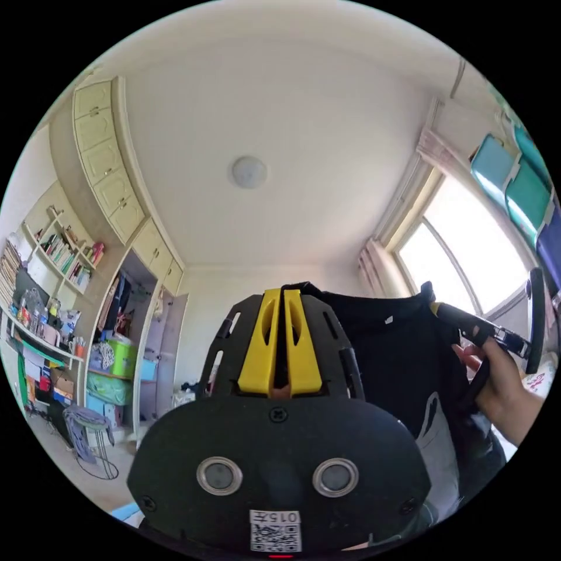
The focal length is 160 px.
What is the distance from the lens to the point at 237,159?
1.676 metres

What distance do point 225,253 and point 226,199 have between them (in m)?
1.082

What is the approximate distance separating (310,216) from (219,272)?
6.497 feet

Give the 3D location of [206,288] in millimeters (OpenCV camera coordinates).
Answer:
(-1405, 76, 2852)

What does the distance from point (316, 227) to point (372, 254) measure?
47.90 inches

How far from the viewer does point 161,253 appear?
2.344 metres

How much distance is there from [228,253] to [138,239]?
1.602m

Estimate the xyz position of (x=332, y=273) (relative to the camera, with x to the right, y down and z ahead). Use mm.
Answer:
(1061, -235, 3369)

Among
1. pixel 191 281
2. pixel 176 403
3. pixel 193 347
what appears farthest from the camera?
pixel 191 281

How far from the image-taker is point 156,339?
2162 millimetres

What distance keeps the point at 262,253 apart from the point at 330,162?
6.323 feet

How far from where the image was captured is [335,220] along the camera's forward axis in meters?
2.570

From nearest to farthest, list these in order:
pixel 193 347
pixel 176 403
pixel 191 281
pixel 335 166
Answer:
pixel 176 403, pixel 335 166, pixel 193 347, pixel 191 281

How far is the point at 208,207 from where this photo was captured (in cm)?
215.5

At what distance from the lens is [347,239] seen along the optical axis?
2929mm

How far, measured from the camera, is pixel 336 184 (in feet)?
6.733

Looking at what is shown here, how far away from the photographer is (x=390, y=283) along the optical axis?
7.698 feet

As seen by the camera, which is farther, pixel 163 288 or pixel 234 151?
pixel 163 288

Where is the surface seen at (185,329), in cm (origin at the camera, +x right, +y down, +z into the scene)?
(-161.5, 74.1, 240.0)

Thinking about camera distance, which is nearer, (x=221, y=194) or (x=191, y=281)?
(x=221, y=194)

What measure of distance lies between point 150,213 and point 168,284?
1.283 meters

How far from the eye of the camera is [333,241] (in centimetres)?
292.7

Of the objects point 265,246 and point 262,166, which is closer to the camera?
point 262,166
